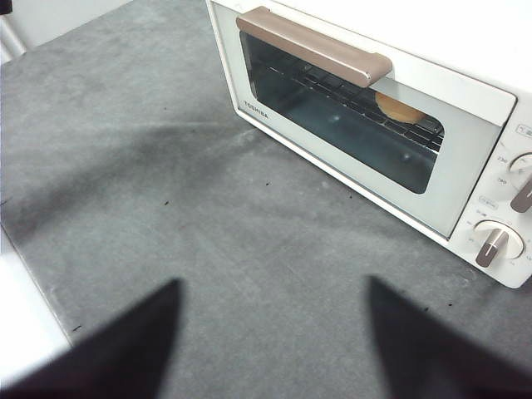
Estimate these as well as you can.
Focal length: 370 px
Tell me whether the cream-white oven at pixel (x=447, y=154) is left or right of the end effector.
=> Right.
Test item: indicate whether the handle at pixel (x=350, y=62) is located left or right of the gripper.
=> Right.
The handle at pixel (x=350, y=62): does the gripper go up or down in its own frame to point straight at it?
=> Up.
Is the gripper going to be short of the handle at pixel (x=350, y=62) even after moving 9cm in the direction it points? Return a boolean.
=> True
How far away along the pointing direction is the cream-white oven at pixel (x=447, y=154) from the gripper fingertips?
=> 16.5cm.
